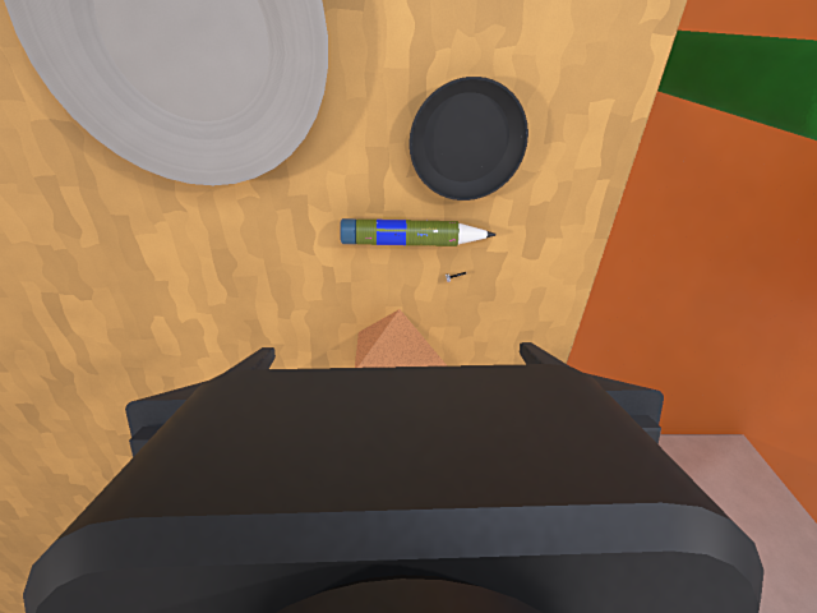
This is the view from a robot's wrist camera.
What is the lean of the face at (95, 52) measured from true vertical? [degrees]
65
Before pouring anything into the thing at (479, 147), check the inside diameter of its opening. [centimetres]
7
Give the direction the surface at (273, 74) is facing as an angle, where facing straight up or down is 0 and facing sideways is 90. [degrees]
25
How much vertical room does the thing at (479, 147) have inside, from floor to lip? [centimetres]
1
